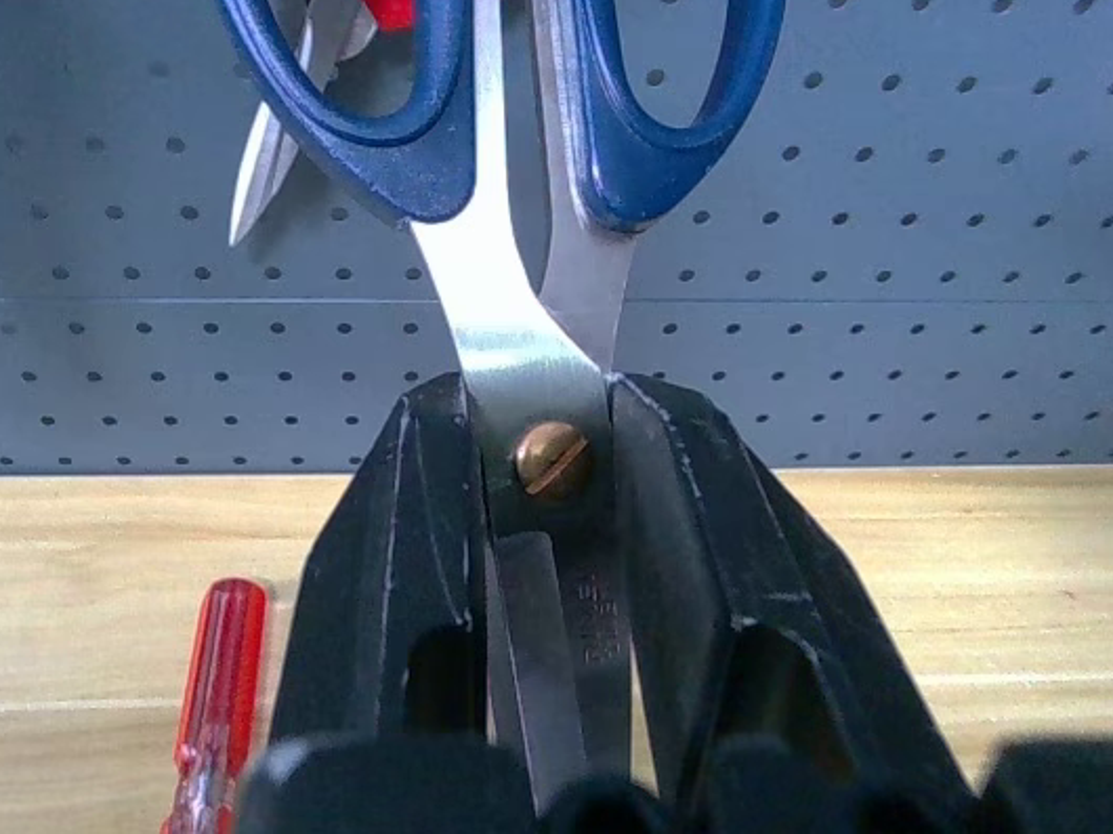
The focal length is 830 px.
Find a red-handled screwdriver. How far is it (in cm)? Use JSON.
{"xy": [229, 635], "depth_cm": 28.4}
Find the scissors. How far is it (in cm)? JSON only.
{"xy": [425, 162], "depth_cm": 9.5}
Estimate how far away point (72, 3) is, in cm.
22.7
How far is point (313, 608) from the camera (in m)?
0.067
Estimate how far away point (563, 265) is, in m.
0.100
